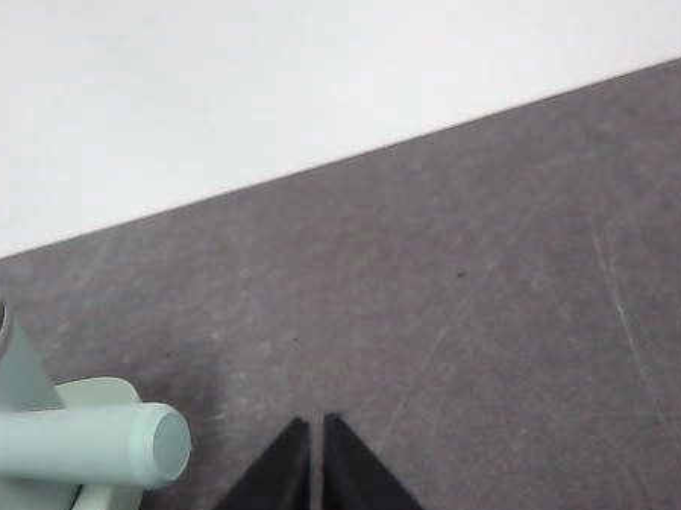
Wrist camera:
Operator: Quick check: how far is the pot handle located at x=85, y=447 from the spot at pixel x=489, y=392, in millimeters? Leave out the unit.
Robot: 223
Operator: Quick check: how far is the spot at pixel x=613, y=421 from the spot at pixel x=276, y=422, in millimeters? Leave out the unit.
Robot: 187
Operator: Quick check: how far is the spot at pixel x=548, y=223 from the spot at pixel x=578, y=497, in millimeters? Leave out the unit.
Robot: 253
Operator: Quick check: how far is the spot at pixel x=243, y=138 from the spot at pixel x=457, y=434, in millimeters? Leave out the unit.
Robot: 469
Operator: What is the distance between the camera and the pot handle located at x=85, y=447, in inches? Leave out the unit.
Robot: 10
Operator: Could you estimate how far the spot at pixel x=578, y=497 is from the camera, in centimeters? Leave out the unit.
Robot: 31
